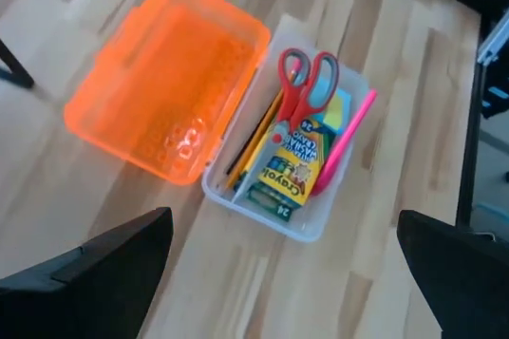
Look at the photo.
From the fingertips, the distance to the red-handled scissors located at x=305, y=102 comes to 9.6 in.
